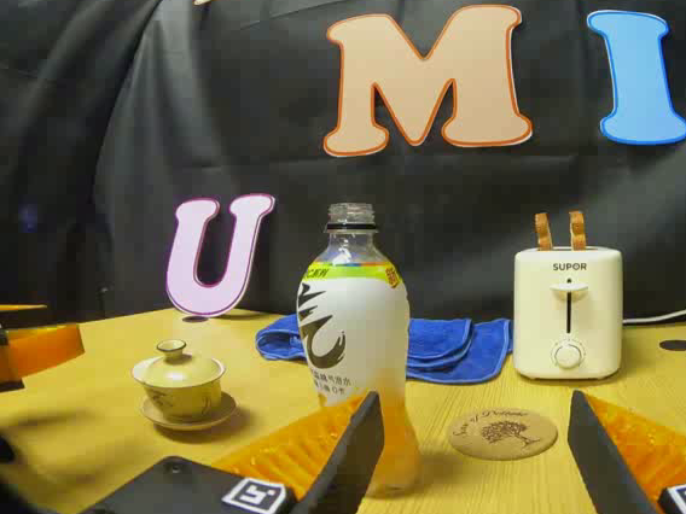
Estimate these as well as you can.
**Question:** From the surface at 407,222, how far is the blue folded towel at 435,348 (inches)? No need to be exact. Say it as you would aloud.
**Answer:** Ten inches

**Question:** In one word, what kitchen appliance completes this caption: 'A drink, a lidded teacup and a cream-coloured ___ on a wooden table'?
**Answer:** Toaster

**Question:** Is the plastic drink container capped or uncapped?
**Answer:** Uncapped

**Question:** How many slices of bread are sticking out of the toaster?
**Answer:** Two slices

